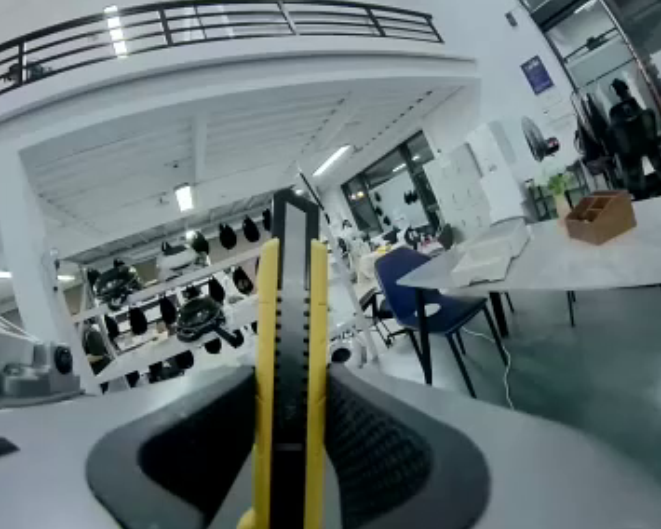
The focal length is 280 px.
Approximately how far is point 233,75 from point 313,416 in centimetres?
246.1

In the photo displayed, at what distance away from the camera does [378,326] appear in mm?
2970

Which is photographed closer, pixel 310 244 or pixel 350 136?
pixel 310 244

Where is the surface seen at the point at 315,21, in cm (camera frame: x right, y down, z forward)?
(-9.7, -274.6, 249.6)

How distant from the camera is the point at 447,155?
4.108 m

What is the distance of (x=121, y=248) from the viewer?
1911 mm

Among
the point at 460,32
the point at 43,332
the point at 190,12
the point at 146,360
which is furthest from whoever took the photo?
the point at 460,32

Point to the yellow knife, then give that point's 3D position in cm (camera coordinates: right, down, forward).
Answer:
(283, 382), at (-1.7, 4.6, 10.5)

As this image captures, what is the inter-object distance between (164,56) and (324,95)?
1.960 m

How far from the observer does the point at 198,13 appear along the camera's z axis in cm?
189.9

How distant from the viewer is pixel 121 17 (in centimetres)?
156.2

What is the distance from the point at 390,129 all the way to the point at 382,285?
4.526 meters

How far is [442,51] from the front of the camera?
9.728 feet

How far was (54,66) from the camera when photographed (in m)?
1.352

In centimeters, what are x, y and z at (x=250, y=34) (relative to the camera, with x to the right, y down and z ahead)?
(-75.9, -231.1, 218.9)

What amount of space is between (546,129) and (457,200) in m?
1.674

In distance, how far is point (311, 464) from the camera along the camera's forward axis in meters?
0.097
